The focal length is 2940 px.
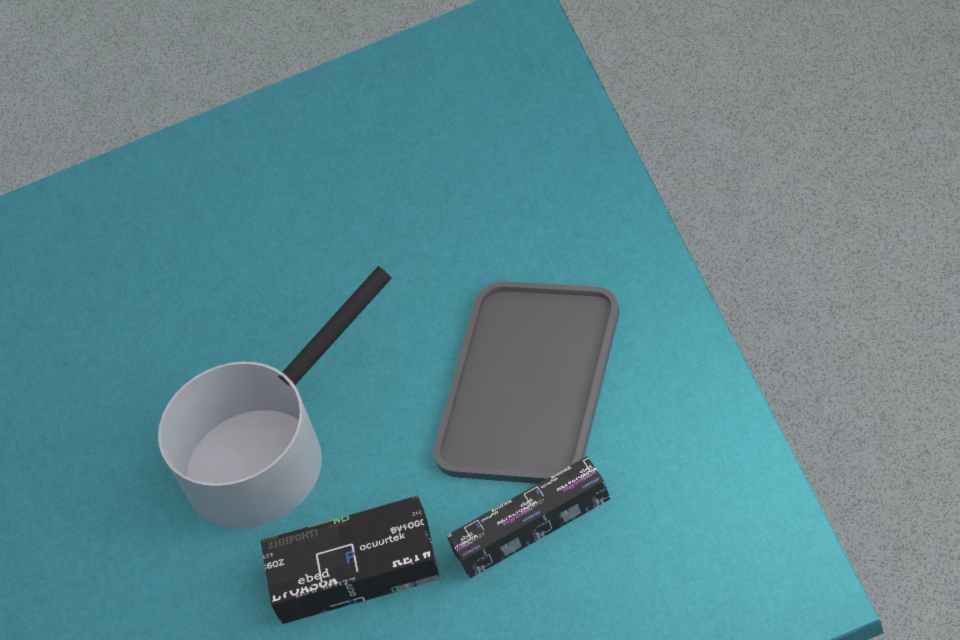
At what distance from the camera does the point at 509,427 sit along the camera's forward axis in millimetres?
3368

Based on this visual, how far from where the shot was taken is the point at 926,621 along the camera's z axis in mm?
3891

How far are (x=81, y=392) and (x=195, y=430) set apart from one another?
185mm

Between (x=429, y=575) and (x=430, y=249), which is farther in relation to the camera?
(x=430, y=249)

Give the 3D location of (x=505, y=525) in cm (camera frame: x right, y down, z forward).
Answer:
(2.8, 22.6, 324.4)

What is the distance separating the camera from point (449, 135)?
11.999 feet

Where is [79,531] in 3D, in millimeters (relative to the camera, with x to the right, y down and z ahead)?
(-465, 245, 3417)

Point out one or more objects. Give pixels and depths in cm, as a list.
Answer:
- box (528, 517): 324.4 cm
- pot (252, 431): 344.4 cm

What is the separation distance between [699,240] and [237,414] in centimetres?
110.4

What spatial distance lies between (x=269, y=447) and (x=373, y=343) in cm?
18.1

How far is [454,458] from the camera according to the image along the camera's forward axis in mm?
3359

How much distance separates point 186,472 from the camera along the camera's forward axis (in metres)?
3.43

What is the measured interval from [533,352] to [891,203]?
1.06m

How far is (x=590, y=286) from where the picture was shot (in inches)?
135.87

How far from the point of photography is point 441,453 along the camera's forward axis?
11.036 ft

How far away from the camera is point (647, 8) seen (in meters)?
4.65

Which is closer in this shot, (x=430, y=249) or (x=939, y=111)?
(x=430, y=249)

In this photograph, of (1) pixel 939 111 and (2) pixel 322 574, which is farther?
(1) pixel 939 111
